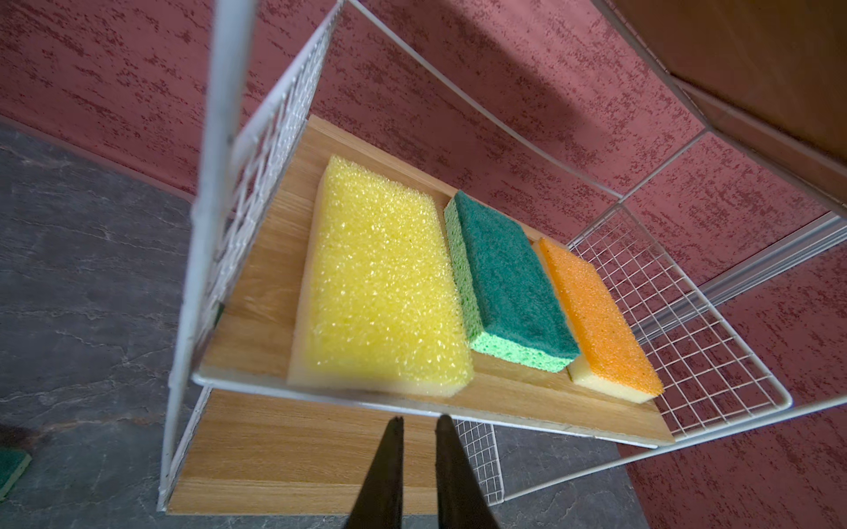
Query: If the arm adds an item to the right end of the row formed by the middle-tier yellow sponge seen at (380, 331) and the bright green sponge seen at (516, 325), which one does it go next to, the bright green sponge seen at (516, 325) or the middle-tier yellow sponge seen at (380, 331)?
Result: the bright green sponge
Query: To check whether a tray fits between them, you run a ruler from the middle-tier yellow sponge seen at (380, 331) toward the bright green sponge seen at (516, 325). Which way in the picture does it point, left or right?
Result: right
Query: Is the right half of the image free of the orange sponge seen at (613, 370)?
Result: no
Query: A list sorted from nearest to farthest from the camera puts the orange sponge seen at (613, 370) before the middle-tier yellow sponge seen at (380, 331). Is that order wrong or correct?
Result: wrong
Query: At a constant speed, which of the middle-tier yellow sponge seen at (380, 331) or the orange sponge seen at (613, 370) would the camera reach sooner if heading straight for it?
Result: the middle-tier yellow sponge
